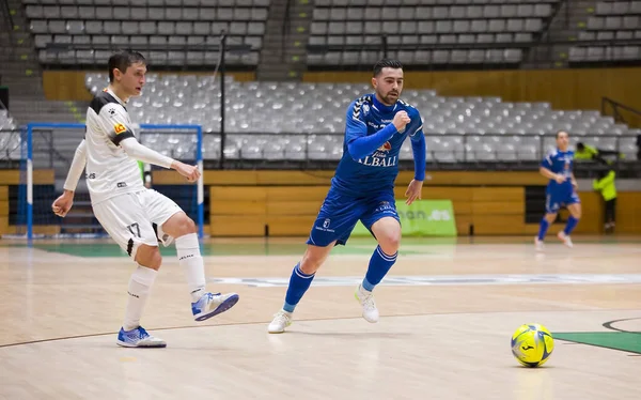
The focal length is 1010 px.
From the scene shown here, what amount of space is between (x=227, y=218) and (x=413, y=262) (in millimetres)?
8234

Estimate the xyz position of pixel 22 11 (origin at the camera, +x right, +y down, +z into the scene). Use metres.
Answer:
(-7.89, -5.00, 26.88)

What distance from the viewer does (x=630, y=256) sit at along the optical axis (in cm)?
1622

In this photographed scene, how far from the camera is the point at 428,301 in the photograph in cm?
959

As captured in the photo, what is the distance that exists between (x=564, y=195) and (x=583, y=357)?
13.5 metres

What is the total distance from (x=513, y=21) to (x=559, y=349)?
2307 centimetres

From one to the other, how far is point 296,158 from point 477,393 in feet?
60.5

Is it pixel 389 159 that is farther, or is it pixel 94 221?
pixel 94 221

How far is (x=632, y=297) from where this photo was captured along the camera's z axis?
9.91 metres

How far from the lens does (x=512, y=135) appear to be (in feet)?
75.8

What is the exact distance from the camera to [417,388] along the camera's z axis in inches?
201

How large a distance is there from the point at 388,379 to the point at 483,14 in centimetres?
2430

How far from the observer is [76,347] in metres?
6.58

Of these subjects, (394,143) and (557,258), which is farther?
(557,258)

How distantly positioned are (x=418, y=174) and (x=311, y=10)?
2155cm

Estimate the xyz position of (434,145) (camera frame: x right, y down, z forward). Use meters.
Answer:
(2.71, -1.28, 24.11)

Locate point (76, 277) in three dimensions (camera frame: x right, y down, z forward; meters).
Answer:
(-2.92, 0.93, 12.11)

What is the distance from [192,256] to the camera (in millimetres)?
6988

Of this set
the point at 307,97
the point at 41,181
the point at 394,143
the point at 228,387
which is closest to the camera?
the point at 228,387

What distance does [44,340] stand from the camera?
6844 millimetres

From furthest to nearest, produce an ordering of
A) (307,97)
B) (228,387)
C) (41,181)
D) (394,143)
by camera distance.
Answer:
(307,97) → (41,181) → (394,143) → (228,387)

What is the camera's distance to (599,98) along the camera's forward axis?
90.5ft

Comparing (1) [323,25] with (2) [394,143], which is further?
(1) [323,25]
